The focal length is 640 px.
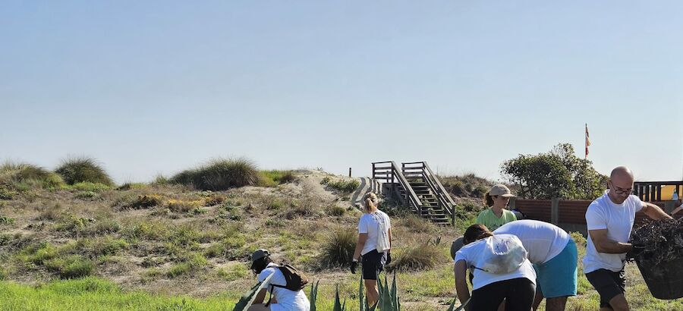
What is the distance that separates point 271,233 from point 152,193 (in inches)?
275

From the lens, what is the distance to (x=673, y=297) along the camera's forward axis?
15.6ft

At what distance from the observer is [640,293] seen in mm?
8180

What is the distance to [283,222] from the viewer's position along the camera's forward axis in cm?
1881

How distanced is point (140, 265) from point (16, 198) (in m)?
10.1

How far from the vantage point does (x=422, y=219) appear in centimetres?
2222

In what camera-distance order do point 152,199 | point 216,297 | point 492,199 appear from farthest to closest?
point 152,199 > point 216,297 > point 492,199

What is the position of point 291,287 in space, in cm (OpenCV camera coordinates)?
(-44, 116, 565)

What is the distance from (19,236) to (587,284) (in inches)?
524

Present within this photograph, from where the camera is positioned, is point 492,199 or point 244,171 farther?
point 244,171

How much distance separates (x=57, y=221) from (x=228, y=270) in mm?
7050

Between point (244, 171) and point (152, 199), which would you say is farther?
point (244, 171)

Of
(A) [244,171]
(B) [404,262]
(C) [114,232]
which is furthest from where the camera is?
(A) [244,171]

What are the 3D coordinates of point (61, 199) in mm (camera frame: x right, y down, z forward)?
(-9541, 1515, 21906)

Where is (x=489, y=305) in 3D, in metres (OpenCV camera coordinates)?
(0.97, 0.98, 4.18)

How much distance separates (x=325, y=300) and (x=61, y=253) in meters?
8.42

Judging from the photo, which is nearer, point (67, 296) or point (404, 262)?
point (67, 296)

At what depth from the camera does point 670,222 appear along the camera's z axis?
469cm

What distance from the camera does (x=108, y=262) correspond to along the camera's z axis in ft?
45.4

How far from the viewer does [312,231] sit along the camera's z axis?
17500 mm

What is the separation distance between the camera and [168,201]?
20828 mm

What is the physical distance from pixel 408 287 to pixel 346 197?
15.1 meters

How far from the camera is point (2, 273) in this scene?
12.9 metres
